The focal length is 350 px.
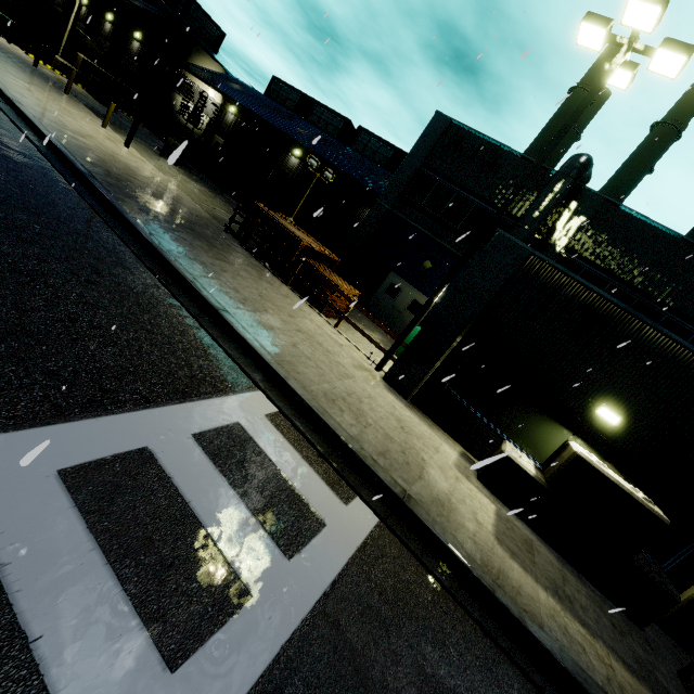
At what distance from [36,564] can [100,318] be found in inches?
141

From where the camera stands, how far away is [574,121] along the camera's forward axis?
8.32m

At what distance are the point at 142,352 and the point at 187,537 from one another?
2857 mm

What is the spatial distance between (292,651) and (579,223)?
17630 mm

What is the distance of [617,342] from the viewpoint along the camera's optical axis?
795 centimetres

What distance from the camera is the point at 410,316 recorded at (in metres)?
18.2

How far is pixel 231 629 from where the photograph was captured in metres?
2.82

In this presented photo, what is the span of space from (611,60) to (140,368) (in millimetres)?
12467

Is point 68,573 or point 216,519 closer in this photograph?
point 68,573

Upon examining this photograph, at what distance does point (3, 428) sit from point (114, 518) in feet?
4.14

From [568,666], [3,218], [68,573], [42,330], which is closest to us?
[68,573]

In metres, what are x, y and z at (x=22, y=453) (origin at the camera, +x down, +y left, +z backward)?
(0.91, 2.77, -2.96)

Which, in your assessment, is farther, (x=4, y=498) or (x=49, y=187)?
(x=49, y=187)

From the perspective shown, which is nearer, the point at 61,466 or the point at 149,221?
the point at 61,466

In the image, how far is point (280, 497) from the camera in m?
4.32

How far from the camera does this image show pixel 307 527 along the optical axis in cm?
418

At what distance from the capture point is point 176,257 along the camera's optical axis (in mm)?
8156

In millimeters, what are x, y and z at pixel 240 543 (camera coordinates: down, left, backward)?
(1977, 1073, -3486)

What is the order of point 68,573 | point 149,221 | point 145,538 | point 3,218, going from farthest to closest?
1. point 149,221
2. point 3,218
3. point 145,538
4. point 68,573

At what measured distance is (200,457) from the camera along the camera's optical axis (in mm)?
4082

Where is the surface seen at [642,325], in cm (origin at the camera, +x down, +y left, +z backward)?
(-47, -661, -776)

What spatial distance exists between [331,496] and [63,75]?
3377cm

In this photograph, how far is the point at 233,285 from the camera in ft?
29.5
